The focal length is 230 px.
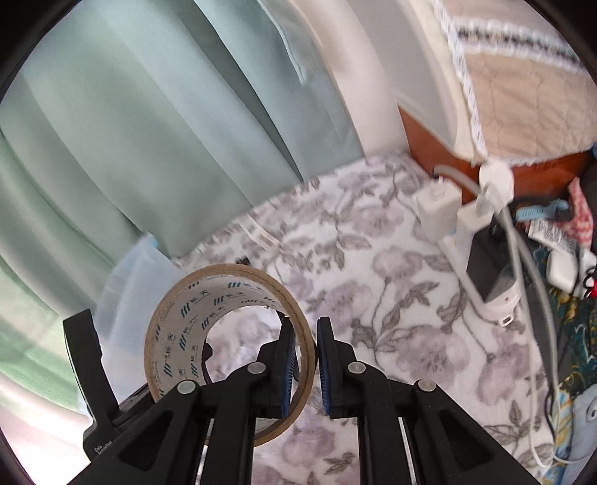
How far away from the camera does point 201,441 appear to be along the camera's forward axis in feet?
0.174

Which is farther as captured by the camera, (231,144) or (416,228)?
(231,144)

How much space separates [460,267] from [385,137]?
29.4 cm

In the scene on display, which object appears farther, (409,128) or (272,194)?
(272,194)

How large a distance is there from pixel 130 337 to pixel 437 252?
1.266 ft

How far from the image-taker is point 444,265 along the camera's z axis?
221 mm

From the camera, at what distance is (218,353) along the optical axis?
316mm

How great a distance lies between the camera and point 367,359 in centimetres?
21.2

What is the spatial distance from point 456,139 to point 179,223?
1.686 ft

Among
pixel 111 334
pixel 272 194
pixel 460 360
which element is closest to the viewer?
pixel 460 360

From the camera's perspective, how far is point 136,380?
0.203m

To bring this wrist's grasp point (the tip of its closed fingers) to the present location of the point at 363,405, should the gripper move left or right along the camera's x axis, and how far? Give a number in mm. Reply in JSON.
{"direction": "right", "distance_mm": 18}

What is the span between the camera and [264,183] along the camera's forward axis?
0.408 meters

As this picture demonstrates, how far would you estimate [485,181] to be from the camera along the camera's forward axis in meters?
0.164

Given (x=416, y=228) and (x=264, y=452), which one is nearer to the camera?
(x=264, y=452)

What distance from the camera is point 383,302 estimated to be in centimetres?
23.9

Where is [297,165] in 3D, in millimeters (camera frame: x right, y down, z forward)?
(-10, -176, 393)

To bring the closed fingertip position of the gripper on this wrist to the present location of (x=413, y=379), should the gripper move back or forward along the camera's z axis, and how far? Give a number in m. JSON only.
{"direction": "forward", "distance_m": 0.048}

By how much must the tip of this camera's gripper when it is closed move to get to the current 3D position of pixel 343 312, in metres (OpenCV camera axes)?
(0.046, 0.021, 0.126)

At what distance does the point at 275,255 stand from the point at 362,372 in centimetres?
30.7

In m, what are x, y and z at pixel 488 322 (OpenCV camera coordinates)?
(0.182, 0.059, 0.163)

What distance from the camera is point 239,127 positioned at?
0.988 feet

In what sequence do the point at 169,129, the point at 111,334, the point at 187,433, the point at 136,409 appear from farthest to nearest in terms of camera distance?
the point at 169,129 > the point at 111,334 > the point at 136,409 > the point at 187,433

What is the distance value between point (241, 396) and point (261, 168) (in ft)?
1.250

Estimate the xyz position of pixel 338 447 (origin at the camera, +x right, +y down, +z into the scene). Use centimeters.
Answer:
(3.5, 18.1, 17.0)

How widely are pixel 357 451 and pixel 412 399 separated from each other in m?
0.166

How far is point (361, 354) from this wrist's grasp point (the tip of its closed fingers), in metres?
0.122
